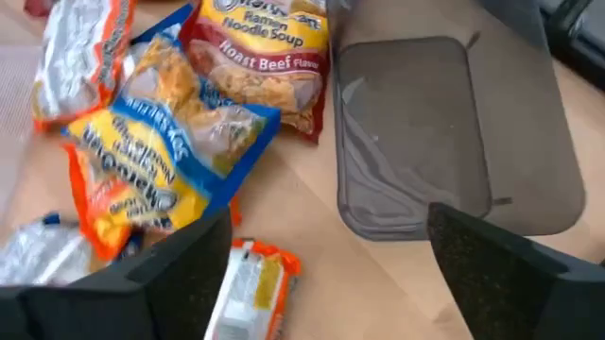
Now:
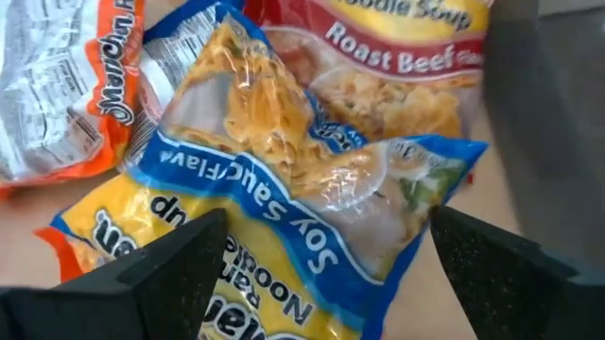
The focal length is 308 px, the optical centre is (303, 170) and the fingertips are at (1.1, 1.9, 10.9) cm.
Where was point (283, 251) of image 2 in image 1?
[165, 148]
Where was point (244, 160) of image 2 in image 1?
[159, 106]
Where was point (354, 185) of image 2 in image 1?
[206, 123]
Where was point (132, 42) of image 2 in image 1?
[121, 44]
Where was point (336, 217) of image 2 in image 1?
[195, 136]
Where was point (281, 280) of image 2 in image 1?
[165, 163]
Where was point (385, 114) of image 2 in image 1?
[247, 92]
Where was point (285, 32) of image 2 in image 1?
[200, 44]
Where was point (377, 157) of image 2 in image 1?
[221, 113]
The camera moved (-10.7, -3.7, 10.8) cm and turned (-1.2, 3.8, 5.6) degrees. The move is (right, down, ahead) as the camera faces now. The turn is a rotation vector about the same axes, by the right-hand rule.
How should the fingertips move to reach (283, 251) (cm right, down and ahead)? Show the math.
In image 1: (165, 148)
Lens distortion: small
Without the rotation = (165, 148) rotated by (1.2, -3.8, -5.6) degrees = (138, 156)
Shift in x = 138 − 283 = -145 px
Pixels from centre = 138 − 303 = -165 px
Depth = (focal length × move right − pixels from centre × move ahead) ÷ shift = (308 × (-10.7) − (-165) × 10.8) ÷ (-145) = (-3295.6 − (-1782)) ÷ (-145) = -1513.6 ÷ (-145) = 10.4 cm
Right of the camera = (x − centre x) × depth ÷ focal length = (283 − 303) × 10.4 ÷ 308 = -0.7 cm
Down from the camera = (y − centre y) × depth ÷ focal length = (251 − 170) × 10.4 ÷ 308 = 2.7 cm
From the fingertips = (right, down, depth) − fingertips = (-0.7, 2.7, 10.4) − (1.1, 1.9, 10.9) = (-1.8, 0.8, -0.5) cm
If I closed now, would that point be between the fingertips? yes
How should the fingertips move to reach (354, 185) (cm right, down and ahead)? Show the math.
In image 1: (206, 123)
Lens distortion: small
Without the rotation = (206, 123) rotated by (1.2, -3.8, -5.6) degrees = (178, 126)
Shift in x = 178 − 354 = -176 px
Pixels from centre = 178 − 303 = -125 px
Depth = (focal length × move right − pixels from centre × move ahead) ÷ shift = (308 × (-10.7) − (-125) × 10.8) ÷ (-176) = (-3295.6 − (-1350)) ÷ (-176) = -1945.6 ÷ (-176) = 11.1 cm
Right of the camera = (x − centre x) × depth ÷ focal length = (354 − 303) × 11.1 ÷ 308 = 1.8 cm
Down from the camera = (y − centre y) × depth ÷ focal length = (185 − 170) × 11.1 ÷ 308 = 0.5 cm
From the fingertips = (right, down, depth) − fingertips = (1.8, 0.5, 11.1) − (1.1, 1.9, 10.9) = (0.7, -1.4, 0.2) cm
If I closed now, would that point be between the fingertips? maybe
